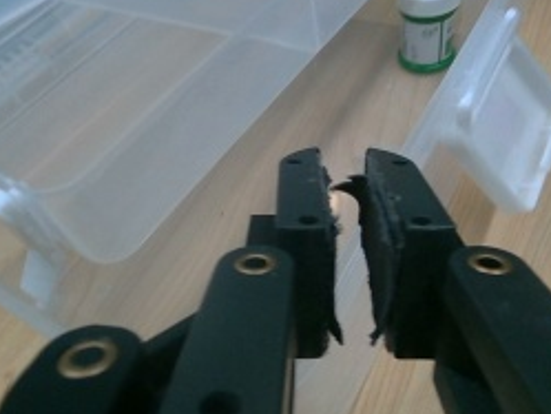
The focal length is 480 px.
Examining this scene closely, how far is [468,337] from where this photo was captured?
6.6 cm

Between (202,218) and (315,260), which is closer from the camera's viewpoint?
(315,260)

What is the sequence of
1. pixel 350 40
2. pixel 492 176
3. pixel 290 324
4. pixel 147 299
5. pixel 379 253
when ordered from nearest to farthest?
1. pixel 290 324
2. pixel 379 253
3. pixel 492 176
4. pixel 147 299
5. pixel 350 40

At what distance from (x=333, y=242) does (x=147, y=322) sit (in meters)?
0.191

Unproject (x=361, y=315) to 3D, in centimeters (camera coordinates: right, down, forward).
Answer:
(4.1, 5.1, 22.6)

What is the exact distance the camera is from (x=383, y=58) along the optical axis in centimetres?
34.6

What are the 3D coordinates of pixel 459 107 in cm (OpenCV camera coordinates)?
(6.8, -3.7, 17.2)

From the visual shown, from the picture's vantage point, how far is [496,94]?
0.192 m

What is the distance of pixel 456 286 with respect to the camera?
7.0 centimetres

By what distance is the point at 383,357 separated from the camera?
213 millimetres

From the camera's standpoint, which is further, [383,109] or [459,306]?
[383,109]

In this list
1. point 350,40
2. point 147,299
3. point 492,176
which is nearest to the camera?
point 492,176

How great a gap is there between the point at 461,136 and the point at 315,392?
4.90 inches

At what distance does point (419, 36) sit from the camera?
0.306 metres

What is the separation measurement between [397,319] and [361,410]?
0.135m

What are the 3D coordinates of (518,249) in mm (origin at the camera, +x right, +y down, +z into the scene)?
(121, 21, 231)

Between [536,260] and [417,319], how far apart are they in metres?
0.174

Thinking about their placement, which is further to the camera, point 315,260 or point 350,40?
point 350,40

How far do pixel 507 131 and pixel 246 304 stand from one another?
16.8cm

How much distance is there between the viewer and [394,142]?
0.292 meters

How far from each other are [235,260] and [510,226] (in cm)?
20.6

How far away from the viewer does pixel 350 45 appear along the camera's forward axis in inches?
14.33

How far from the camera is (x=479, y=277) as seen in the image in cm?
6.9
